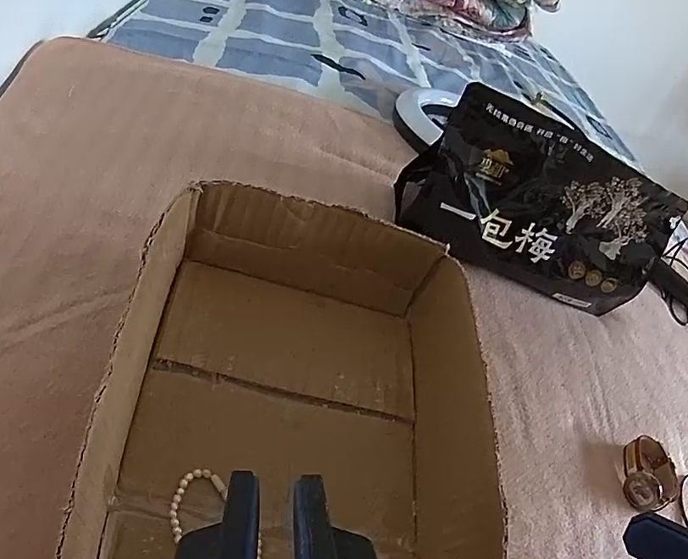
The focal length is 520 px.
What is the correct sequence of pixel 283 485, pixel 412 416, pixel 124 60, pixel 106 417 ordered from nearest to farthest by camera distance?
pixel 106 417 < pixel 283 485 < pixel 412 416 < pixel 124 60

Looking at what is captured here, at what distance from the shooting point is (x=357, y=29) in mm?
832

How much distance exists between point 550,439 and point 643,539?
0.615 feet

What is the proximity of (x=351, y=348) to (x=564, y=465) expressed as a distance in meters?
0.172

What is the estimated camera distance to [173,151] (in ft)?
1.309

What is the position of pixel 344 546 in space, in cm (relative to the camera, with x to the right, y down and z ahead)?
(0.1, 4.8, 8.6)

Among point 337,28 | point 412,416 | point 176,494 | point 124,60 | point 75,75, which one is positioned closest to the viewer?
point 176,494

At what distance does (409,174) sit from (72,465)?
0.348 metres

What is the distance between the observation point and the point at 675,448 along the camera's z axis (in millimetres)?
386

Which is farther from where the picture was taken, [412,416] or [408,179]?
[408,179]

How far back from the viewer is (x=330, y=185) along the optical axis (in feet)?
1.448

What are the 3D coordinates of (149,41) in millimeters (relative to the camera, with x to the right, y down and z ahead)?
(-228, -306, 573)

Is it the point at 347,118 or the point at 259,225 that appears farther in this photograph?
the point at 347,118

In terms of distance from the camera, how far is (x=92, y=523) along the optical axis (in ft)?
0.560

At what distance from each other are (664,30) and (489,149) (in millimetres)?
1685

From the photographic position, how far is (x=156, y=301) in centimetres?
26.0

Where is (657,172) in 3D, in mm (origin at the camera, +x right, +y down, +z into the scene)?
(1294, -479, 1842)

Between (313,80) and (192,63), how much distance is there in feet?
0.473

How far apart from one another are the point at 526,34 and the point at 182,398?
1170mm

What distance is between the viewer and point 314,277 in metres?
0.331

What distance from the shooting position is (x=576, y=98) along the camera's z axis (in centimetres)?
115.1

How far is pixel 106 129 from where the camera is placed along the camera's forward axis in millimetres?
390

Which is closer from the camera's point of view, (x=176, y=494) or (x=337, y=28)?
(x=176, y=494)
